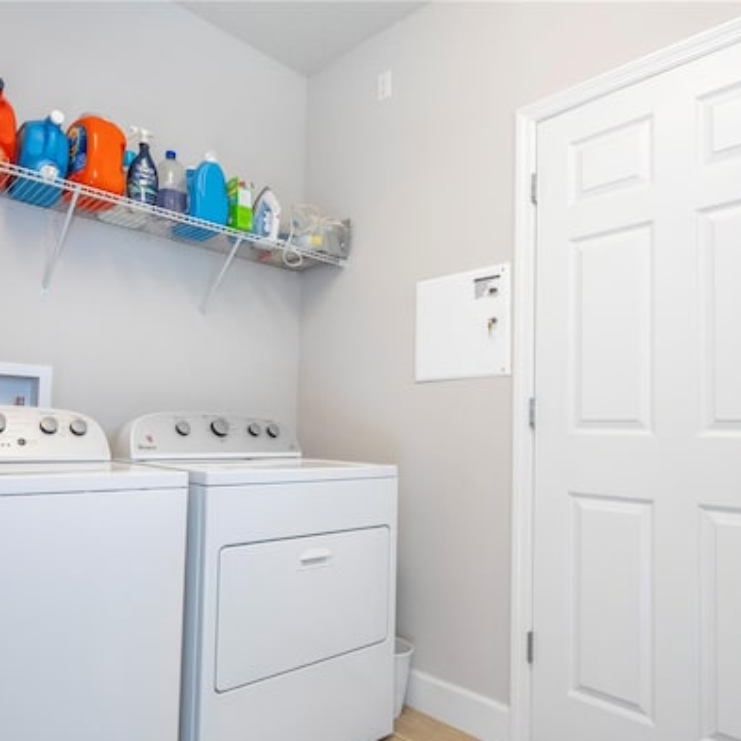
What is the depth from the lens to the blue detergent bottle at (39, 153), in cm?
182.3
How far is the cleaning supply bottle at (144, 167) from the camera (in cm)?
202.3
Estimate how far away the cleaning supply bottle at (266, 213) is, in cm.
233.4
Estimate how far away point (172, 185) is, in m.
2.13
